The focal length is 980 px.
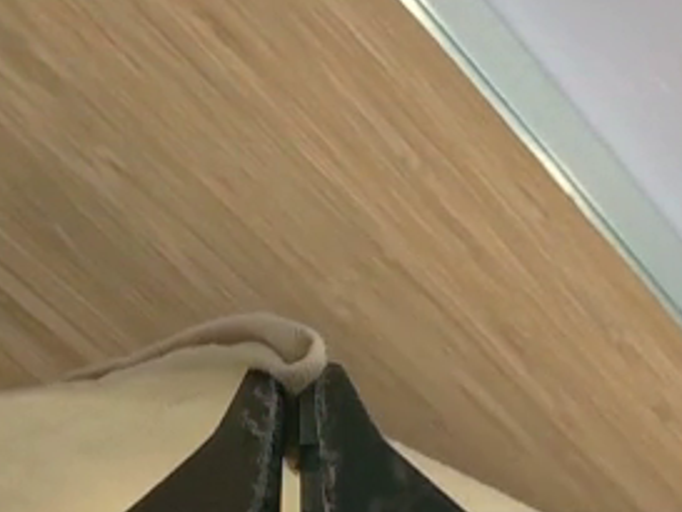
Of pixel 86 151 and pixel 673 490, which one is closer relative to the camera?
pixel 86 151

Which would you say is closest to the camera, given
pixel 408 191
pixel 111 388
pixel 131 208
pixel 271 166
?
pixel 111 388

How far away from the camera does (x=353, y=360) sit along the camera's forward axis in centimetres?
28.2

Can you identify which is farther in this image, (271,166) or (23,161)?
(271,166)

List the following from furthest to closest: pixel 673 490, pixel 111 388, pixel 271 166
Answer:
pixel 673 490 > pixel 271 166 > pixel 111 388

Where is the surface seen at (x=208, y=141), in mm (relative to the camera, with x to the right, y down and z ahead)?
(-36, -31, 266)

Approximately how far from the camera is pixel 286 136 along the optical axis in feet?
0.92

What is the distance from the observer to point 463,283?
1.003 ft

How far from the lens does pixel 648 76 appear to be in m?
0.33

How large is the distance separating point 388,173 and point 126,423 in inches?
4.35

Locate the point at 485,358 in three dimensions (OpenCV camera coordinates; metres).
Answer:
(0.045, 0.032, 0.307)

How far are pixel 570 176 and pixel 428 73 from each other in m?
0.07

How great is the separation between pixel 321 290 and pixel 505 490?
0.09m

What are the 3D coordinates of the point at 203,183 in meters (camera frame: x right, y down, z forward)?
(-0.037, -0.020, 0.265)

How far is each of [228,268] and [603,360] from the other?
0.14 meters

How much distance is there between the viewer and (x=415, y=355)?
294mm

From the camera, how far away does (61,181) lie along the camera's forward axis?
244mm

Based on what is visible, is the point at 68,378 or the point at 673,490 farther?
the point at 673,490

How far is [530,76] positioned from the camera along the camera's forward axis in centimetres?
34.0

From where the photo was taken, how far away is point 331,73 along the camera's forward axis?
0.29m

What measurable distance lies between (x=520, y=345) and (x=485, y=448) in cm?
3.5

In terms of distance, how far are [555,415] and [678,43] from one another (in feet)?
0.41

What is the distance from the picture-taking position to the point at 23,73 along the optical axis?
0.24m
